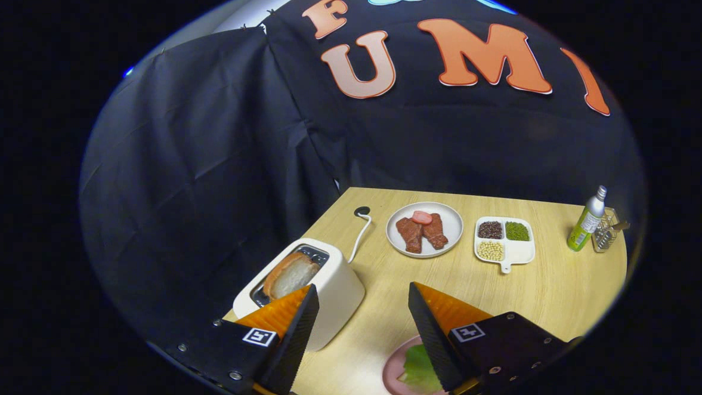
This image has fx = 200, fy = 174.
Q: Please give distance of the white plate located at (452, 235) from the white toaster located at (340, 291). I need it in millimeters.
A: 314 mm.
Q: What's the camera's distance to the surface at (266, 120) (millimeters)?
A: 823 mm.
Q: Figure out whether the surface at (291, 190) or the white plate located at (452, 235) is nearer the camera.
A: The white plate located at (452, 235).
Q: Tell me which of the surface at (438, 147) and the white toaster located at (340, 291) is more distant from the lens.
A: The surface at (438, 147).
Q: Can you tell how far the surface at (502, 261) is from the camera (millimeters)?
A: 298 mm.
